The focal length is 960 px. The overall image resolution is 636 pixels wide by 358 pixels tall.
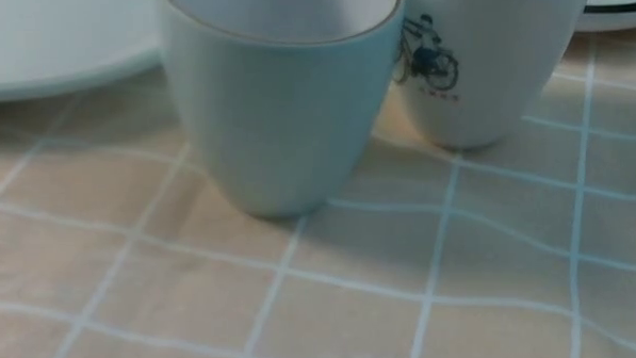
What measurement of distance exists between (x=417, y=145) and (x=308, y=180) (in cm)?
6.8

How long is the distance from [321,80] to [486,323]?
0.299 ft

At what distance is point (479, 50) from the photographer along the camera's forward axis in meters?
0.329

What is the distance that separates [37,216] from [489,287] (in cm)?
14.7

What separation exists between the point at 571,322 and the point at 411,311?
5.2 cm

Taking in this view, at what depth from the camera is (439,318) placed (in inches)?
11.87

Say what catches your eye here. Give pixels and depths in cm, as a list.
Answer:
- bicycle cup (492,63): 33.3 cm

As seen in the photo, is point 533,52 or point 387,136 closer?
point 533,52

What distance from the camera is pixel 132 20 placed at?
0.416 m

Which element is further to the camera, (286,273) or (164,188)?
(164,188)

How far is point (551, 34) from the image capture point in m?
0.329

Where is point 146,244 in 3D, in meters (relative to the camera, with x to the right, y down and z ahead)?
(-0.054, 0.021, 0.321)

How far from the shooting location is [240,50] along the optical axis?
28.0 centimetres

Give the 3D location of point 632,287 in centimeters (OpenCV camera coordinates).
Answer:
(10.6, 3.6, 31.6)

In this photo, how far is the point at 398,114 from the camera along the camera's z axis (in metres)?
0.387

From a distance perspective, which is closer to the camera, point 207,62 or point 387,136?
point 207,62

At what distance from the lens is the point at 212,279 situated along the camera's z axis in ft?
1.017

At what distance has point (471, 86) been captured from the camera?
341mm
